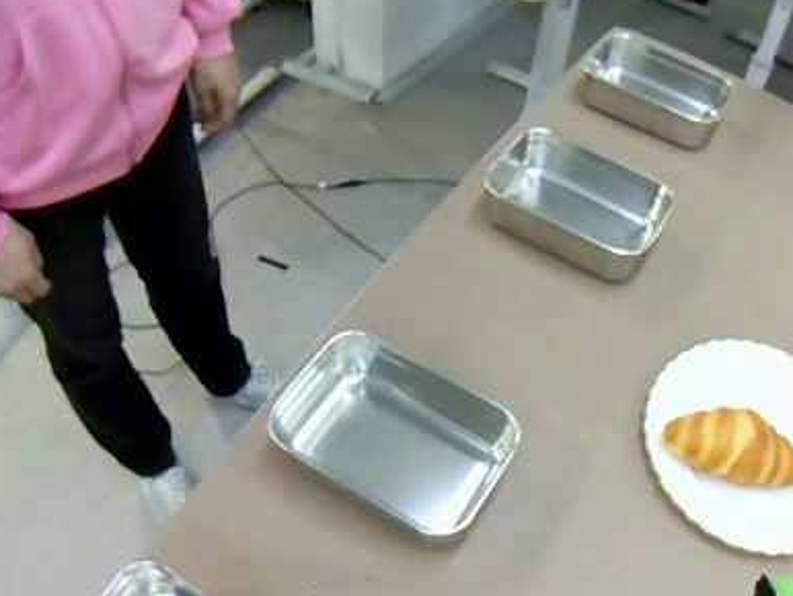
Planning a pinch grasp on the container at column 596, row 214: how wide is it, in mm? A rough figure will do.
Roughly 191 millimetres.
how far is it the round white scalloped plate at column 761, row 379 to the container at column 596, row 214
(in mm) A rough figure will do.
I'd say 259 millimetres.
